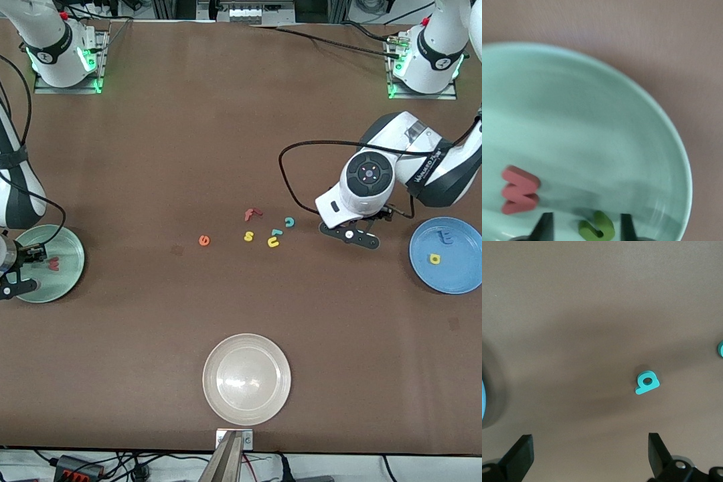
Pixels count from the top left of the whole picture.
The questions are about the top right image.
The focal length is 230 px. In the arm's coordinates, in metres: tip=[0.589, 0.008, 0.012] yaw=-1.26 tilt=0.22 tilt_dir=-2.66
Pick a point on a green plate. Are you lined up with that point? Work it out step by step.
Green plate: at (560, 106)
Where the gripper would land: (588, 216)
Error right in the picture ≈ -0.014 m
Error up in the picture ≈ 0.084 m
Picture right, in the arm's axes = (cos(yaw), sin(yaw)) = (cos(-1.26), sin(-1.26)) = (0.306, -0.952)
Picture up, in the arm's axes = (-sin(yaw), cos(yaw)) = (0.952, 0.306)
Move = error right * picture right + error up * picture up = -0.014 * (0.306, -0.952) + 0.084 * (0.952, 0.306) = (0.076, 0.039) m
Target = tip + move = (0.589, 0.008) + (0.076, 0.039) = (0.665, 0.047) m
Length of the move = sqrt(0.076^2 + 0.039^2) = 0.085 m
Lined up (within 0.02 m)? 0.085 >= 0.02, so no
